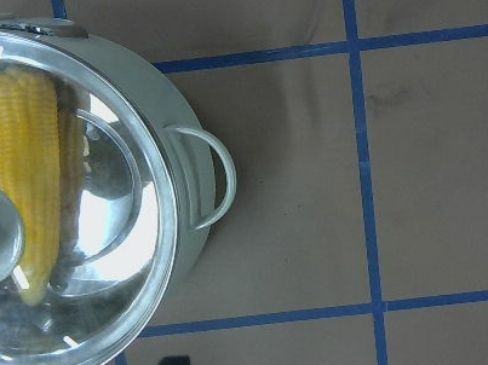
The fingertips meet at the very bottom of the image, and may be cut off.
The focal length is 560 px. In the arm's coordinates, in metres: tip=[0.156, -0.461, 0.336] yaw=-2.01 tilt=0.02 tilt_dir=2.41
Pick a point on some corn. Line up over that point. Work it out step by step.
Corn: pixel (18, 99)
Spot straight below the gripper: (333, 178)
Gap right in the image ≈ -0.220 m
Gap up in the image ≈ 0.076 m
Image right, in the arm's axes = (cos(yaw), sin(yaw)) = (cos(-2.01), sin(-2.01)) = (-0.425, -0.905)
Image up, in the arm's axes = (-sin(yaw), cos(yaw)) = (0.905, -0.425)
Move = gap right × image right + gap up × image up = -0.220 × (-0.425, -0.905) + 0.076 × (0.905, -0.425) = (0.162, 0.167) m
Goal = tip + move = (0.156, -0.461) + (0.162, 0.167) = (0.318, -0.294) m
Distance to move = √(0.162² + 0.167²) = 0.233 m
Already lined up (within 0.02 m)? 0.233 ≥ 0.02, so no
